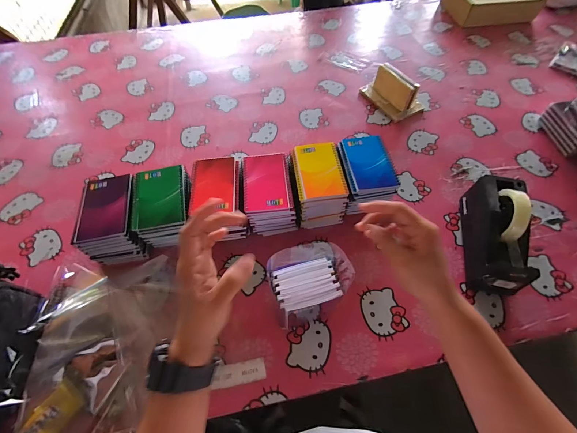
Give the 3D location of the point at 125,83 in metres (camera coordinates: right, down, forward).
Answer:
(-0.502, -0.408, 0.843)

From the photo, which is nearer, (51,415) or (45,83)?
(51,415)

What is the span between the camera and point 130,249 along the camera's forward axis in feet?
1.654

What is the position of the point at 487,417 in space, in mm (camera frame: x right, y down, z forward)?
(199, 201, 274)

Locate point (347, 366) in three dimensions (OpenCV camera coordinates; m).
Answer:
(0.097, 0.246, 0.449)

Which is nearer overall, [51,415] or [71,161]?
[51,415]

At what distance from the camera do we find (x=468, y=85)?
0.806m

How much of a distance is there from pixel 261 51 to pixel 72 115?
1.987ft

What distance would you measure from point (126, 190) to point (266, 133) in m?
0.362

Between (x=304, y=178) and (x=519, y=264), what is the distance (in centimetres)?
37.8

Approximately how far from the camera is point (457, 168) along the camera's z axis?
0.648m

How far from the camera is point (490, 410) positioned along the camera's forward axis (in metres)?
0.268

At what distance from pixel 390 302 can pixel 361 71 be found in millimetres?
714

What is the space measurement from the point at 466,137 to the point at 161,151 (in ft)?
2.551

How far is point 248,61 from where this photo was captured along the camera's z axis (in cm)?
89.2

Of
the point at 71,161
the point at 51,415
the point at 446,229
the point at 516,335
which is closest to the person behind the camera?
the point at 51,415

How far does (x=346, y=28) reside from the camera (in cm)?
98.0

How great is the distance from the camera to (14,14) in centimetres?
134.4

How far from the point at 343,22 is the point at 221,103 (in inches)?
23.76

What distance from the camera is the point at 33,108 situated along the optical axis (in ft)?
2.603

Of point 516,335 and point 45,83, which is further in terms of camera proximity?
point 45,83

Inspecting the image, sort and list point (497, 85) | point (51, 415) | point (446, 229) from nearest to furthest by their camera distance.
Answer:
point (51, 415)
point (446, 229)
point (497, 85)

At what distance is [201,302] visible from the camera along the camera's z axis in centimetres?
24.6
